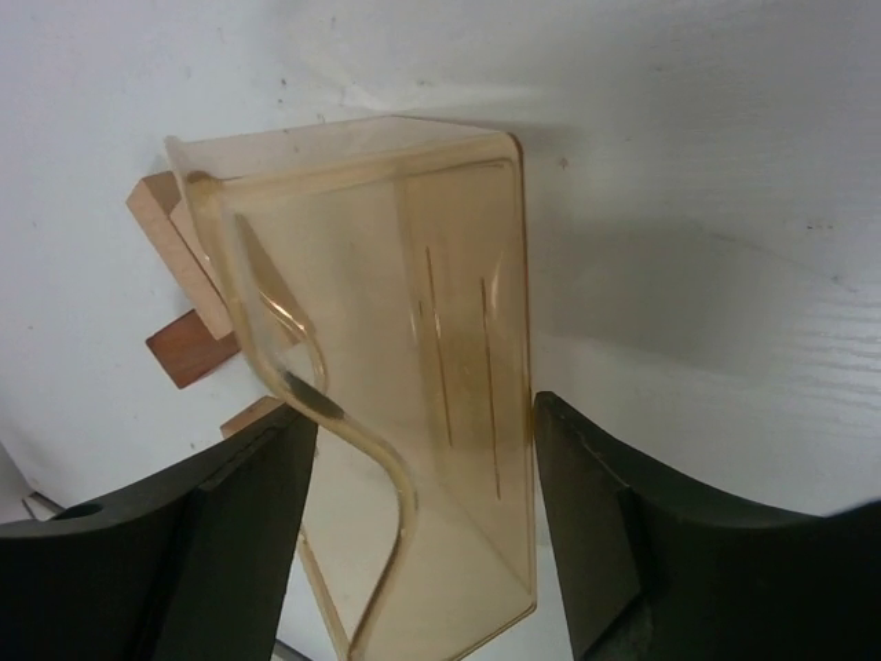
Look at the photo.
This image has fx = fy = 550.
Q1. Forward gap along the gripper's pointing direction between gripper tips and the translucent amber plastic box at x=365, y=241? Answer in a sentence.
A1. The axial distance from the jaws to the translucent amber plastic box is 0.016 m.

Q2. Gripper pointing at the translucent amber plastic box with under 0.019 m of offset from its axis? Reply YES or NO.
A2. NO

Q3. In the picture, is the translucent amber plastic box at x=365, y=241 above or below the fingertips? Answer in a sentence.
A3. In the picture, the translucent amber plastic box at x=365, y=241 is above the fingertips.

